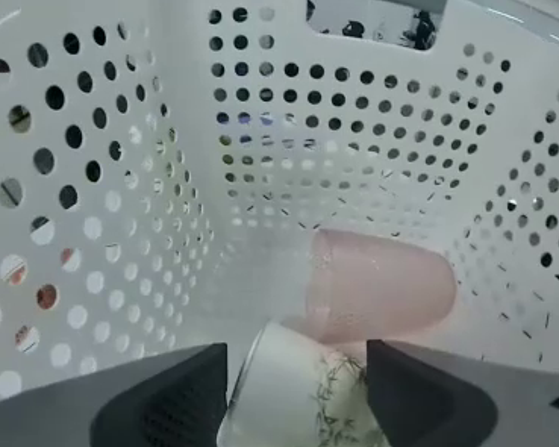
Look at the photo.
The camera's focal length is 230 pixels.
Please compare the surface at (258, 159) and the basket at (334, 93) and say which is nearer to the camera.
the basket at (334, 93)

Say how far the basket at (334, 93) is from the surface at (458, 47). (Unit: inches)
3 inches

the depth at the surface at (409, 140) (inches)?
6 inches

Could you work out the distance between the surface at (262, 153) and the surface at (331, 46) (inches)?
3 inches

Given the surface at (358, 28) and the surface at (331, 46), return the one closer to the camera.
the surface at (331, 46)

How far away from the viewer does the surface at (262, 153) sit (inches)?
7 inches

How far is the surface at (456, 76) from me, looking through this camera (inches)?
4 inches

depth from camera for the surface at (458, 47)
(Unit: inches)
4 inches

